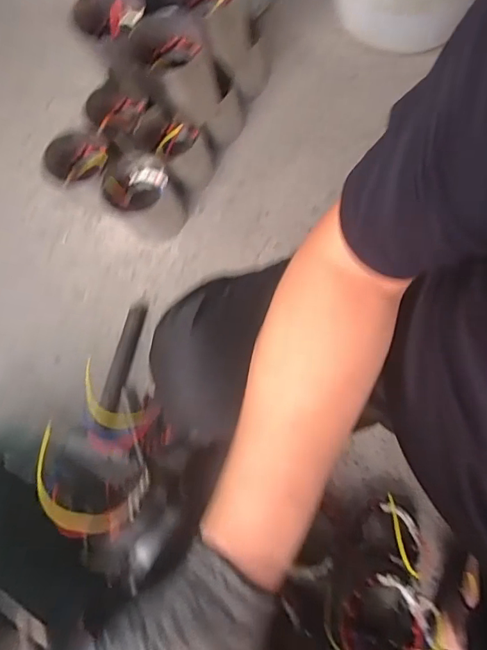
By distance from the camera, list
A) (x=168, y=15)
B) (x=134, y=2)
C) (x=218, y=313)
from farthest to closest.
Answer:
(x=134, y=2) → (x=168, y=15) → (x=218, y=313)

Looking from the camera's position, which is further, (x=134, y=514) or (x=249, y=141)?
(x=249, y=141)

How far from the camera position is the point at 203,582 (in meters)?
0.334

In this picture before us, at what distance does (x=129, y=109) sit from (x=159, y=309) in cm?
41.7

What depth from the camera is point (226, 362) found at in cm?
47.8

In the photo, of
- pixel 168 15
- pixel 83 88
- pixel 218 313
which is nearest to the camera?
pixel 218 313

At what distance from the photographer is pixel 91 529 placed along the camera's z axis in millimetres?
683

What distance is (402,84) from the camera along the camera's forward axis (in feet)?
3.048

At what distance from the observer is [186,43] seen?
0.726 m

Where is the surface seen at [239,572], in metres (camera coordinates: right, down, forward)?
(0.000, 0.152, 0.334)

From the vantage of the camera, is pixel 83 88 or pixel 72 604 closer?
pixel 72 604

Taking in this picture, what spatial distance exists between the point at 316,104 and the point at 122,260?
54.1 centimetres

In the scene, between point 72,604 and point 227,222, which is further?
point 227,222

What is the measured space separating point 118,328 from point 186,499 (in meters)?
0.336

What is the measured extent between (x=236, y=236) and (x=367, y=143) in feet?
1.177

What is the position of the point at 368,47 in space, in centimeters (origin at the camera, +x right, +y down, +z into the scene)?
(28.5, -63.3, 92.4)

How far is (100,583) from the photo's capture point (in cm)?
71.9

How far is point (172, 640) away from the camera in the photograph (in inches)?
12.35

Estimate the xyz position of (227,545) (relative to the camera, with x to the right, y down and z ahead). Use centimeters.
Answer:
(-0.9, 13.8, 33.9)

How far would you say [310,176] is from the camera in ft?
3.096

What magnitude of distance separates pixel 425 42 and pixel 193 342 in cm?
87.6

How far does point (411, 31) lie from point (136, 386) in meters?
0.914

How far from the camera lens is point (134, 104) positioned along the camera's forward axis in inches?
35.34
